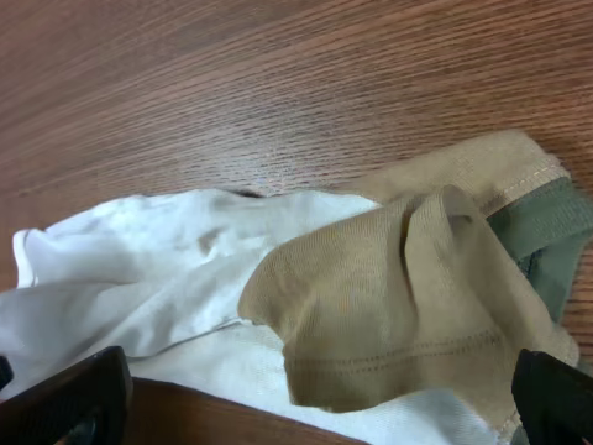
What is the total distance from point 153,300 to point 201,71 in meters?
0.11

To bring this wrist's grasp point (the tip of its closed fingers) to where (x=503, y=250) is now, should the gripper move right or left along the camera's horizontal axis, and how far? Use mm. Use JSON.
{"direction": "right", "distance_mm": 54}

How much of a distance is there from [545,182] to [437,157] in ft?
0.11

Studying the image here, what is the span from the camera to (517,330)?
115 millimetres

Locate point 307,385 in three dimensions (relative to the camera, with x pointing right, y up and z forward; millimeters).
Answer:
(4, -53, 132)

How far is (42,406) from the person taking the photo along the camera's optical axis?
0.229ft

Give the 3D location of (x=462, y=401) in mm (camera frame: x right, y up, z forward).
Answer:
(53, -57, 124)

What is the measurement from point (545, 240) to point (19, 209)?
1.026ft

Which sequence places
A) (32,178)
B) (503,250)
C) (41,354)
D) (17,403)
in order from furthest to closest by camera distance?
1. (32,178)
2. (41,354)
3. (503,250)
4. (17,403)

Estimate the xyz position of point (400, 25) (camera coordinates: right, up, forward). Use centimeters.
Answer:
(3.8, 7.2, 14.3)

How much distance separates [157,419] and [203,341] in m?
0.06

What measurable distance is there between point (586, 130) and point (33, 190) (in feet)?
1.00

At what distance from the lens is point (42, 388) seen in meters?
0.07

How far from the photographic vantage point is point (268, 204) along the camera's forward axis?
0.17 metres

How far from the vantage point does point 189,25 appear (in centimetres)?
19.9

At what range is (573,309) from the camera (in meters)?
0.12

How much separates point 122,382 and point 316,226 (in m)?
0.09

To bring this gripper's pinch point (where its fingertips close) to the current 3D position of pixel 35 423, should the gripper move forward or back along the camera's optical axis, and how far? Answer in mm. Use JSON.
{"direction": "back", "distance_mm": 27}

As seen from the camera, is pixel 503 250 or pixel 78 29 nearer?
pixel 503 250

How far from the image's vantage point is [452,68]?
133 millimetres

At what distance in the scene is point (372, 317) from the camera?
0.13m

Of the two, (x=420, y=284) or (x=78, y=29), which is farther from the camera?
(x=78, y=29)

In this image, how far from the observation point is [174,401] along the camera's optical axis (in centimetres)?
21.0

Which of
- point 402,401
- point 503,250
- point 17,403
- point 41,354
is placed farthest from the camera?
point 41,354

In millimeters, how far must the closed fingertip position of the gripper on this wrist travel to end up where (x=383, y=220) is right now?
51

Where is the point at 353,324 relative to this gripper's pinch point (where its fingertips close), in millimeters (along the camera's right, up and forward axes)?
(11, 2, 33)
